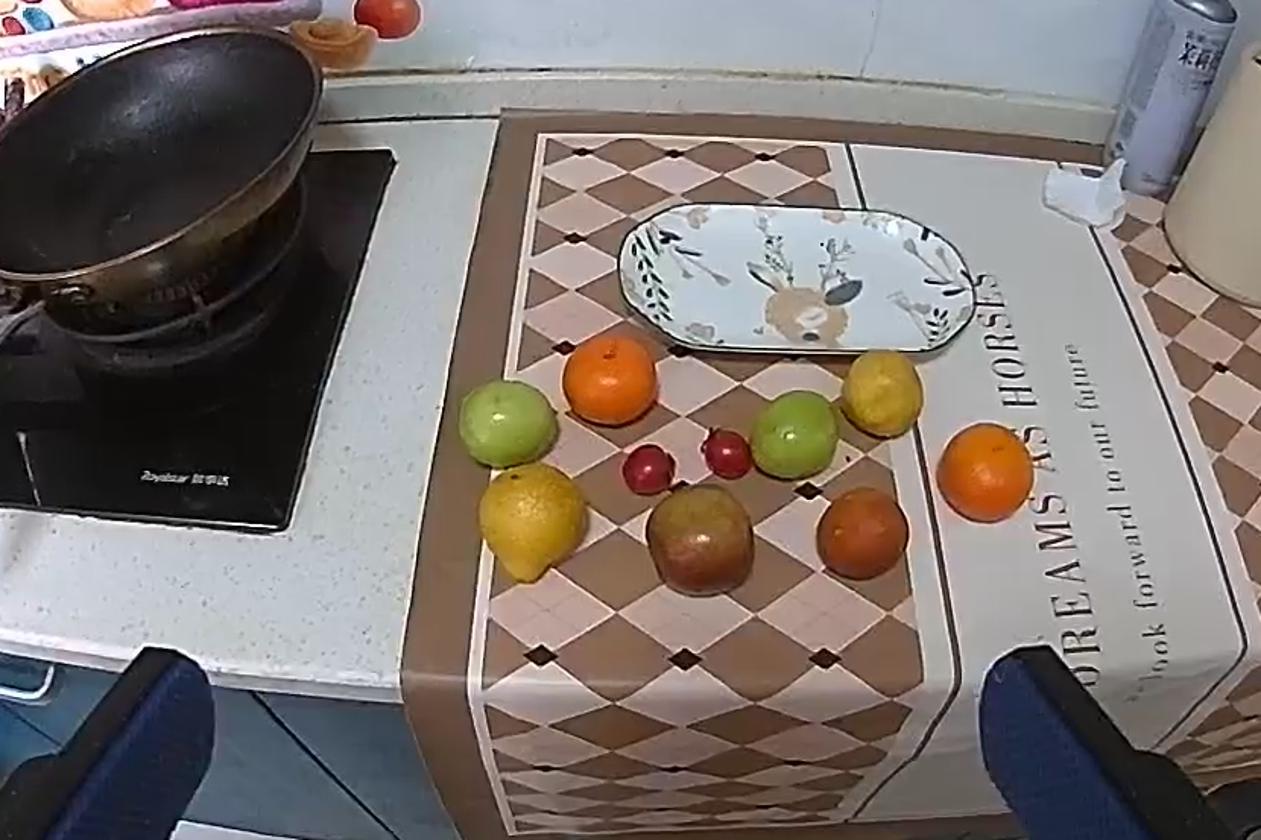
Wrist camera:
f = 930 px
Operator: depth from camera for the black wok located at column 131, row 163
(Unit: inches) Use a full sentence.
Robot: From the lens, the black wok located at column 131, row 163 is about 28 in away.
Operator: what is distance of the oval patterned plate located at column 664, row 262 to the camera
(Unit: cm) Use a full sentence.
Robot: In this image, the depth of the oval patterned plate located at column 664, row 262 is roughly 72 cm.
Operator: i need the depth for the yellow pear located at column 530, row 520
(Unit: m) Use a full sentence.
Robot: From where the picture was taken, the yellow pear located at column 530, row 520 is about 0.53 m away.
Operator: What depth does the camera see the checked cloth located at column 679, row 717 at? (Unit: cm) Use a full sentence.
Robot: The checked cloth located at column 679, row 717 has a depth from the camera of 53 cm.
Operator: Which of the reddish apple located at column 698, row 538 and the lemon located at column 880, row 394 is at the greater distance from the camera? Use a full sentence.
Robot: Comparing the reddish apple located at column 698, row 538 with the lemon located at column 880, row 394, the object at greater depth is the lemon.
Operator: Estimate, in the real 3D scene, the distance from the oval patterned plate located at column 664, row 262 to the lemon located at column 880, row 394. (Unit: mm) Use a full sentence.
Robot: The segment joining the oval patterned plate located at column 664, row 262 and the lemon located at column 880, row 394 has a length of 210 mm.
